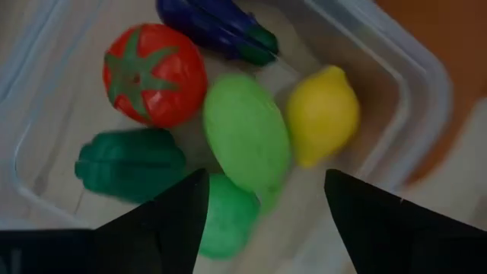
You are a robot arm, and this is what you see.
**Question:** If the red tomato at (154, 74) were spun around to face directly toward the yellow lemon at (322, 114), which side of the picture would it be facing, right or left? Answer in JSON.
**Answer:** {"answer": "right"}

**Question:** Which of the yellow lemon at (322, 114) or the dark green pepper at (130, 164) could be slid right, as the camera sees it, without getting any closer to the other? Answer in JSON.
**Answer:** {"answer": "the yellow lemon"}

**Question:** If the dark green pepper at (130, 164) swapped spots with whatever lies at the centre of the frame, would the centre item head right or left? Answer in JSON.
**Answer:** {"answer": "left"}

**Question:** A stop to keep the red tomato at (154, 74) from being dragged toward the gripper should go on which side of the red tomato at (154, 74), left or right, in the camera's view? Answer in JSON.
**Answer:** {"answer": "right"}

